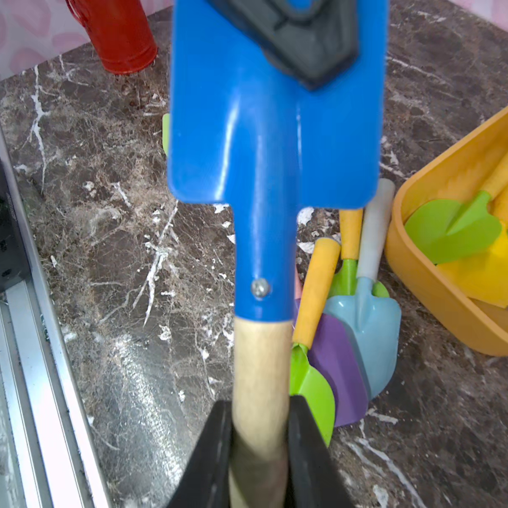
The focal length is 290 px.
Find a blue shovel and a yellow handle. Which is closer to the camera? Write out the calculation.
Blue shovel: at (275, 147), depth ≈ 8.2 cm
Yellow handle: at (327, 247), depth ≈ 27.1 cm
Comparison: 8.2 < 27.1
Closer: blue shovel
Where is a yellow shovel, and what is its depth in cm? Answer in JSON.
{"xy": [496, 276], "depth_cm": 25.1}
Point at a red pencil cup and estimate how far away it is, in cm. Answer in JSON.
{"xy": [112, 20], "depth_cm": 39.2}
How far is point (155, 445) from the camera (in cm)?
24.1
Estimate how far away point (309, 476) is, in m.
0.064
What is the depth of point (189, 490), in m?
0.064
